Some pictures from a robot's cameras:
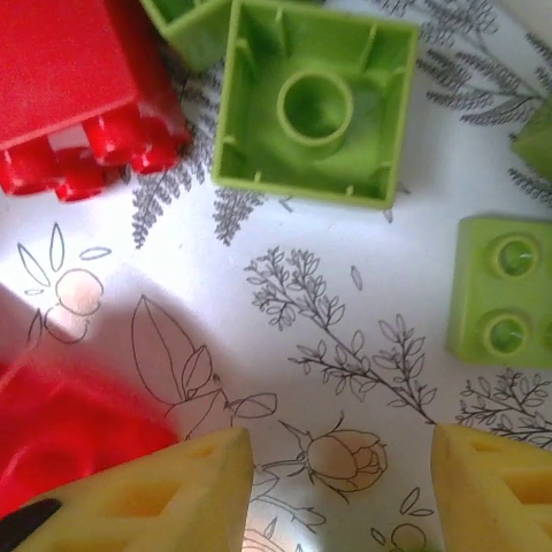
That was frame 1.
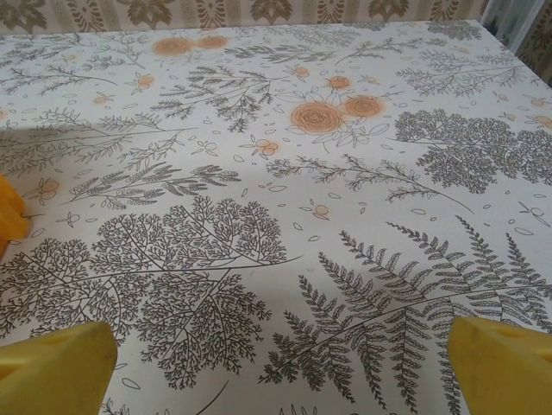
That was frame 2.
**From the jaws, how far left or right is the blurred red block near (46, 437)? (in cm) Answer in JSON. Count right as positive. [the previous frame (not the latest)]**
{"right_cm": -6.2}

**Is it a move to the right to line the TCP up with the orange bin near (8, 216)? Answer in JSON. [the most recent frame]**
{"result": false}

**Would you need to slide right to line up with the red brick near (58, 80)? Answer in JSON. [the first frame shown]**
{"result": false}

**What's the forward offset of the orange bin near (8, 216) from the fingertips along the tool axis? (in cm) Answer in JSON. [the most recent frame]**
{"result_cm": 9.0}

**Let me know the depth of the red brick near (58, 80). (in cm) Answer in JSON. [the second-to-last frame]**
{"result_cm": 6.6}

